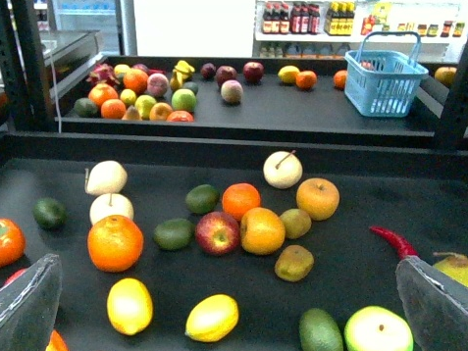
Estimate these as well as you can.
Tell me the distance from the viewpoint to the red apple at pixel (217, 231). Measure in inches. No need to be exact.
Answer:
28 inches or so.
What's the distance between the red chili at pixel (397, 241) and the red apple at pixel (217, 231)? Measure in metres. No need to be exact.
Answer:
Looks like 0.34 metres.
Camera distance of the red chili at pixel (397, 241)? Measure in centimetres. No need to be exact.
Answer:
The depth is 72 centimetres.
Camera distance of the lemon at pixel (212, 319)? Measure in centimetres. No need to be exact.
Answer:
I'd say 56 centimetres.
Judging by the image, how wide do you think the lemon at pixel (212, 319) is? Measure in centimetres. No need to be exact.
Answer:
My estimate is 7 centimetres.
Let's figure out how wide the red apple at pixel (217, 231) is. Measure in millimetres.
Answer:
Roughly 81 millimetres.
